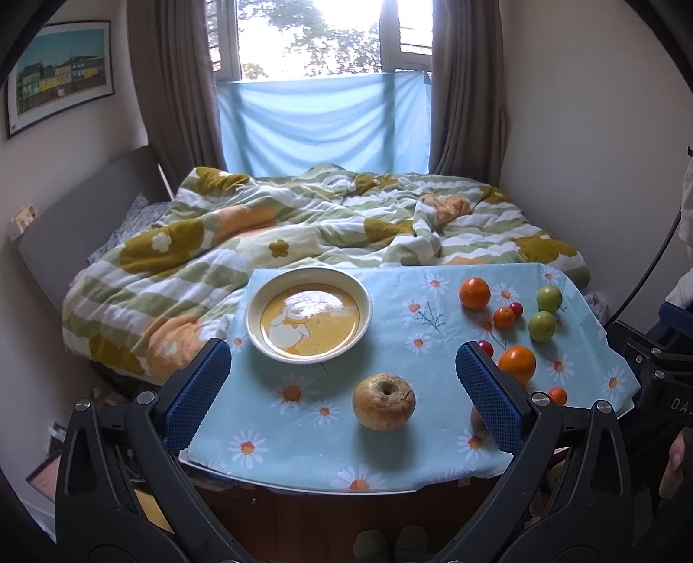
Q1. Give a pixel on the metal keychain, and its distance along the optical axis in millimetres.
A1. I can't tell, because I don't see any metal keychain.

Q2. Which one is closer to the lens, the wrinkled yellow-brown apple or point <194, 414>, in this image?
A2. Comparing how far the wrinkled yellow-brown apple and point <194, 414> are from the camera, the nearer is point <194, 414>.

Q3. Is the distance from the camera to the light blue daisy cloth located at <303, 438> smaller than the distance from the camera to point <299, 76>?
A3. yep

